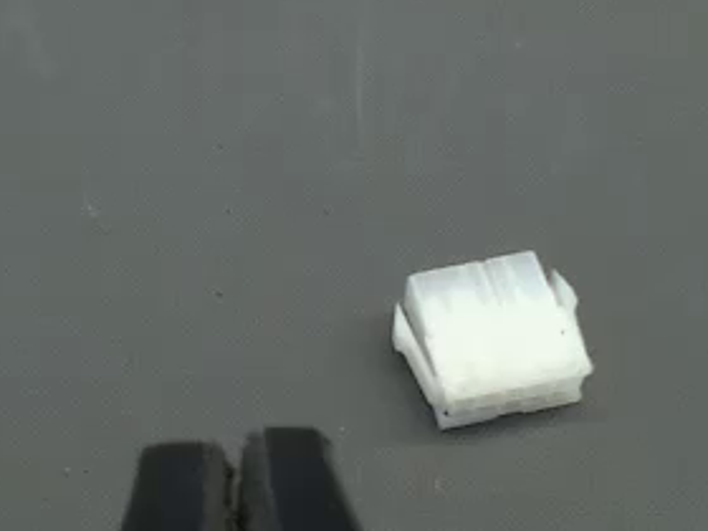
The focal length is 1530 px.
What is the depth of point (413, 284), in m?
0.261
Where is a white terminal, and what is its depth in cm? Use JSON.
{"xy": [484, 329], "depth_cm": 25.7}
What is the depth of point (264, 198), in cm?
28.8
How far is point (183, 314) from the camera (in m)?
0.274
